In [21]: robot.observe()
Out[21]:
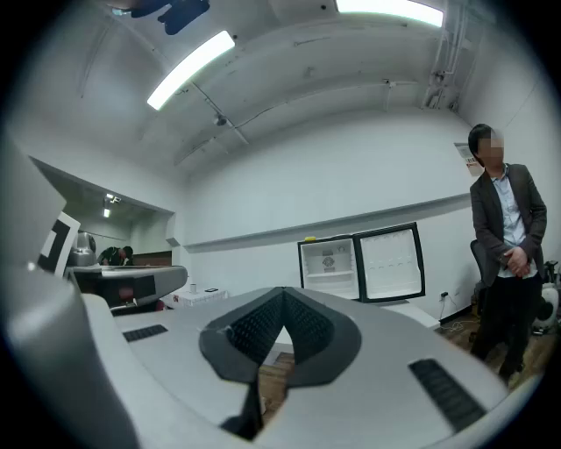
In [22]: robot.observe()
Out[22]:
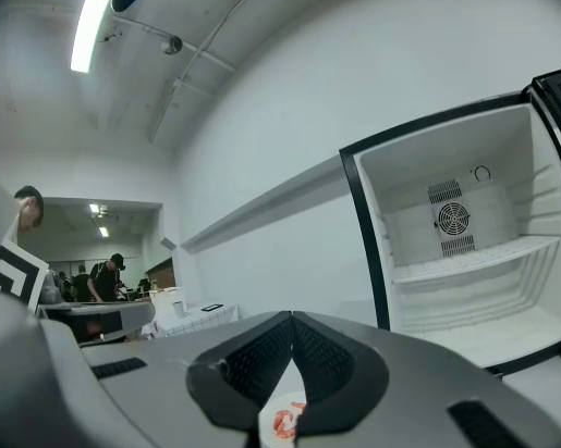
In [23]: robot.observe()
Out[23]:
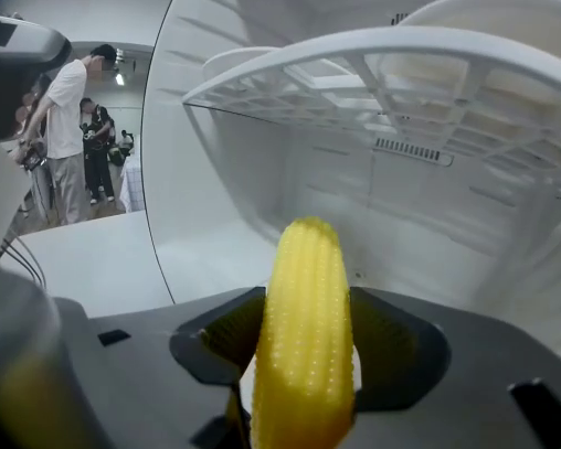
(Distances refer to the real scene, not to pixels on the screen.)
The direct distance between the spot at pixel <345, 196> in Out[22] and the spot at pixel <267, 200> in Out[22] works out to 0.53 meters.
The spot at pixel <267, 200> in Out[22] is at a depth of 1.12 meters.
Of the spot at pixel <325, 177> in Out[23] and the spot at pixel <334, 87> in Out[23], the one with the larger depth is the spot at pixel <325, 177> in Out[23].
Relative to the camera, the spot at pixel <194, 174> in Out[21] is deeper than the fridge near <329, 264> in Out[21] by 1.42 meters.
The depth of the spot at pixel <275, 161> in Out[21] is 1.73 meters.
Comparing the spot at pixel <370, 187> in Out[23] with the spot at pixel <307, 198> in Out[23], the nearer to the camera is the spot at pixel <370, 187> in Out[23].
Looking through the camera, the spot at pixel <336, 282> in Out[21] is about 0.98 meters away.
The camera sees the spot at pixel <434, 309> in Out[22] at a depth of 0.29 meters.
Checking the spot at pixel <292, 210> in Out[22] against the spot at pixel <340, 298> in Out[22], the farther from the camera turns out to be the spot at pixel <292, 210> in Out[22].
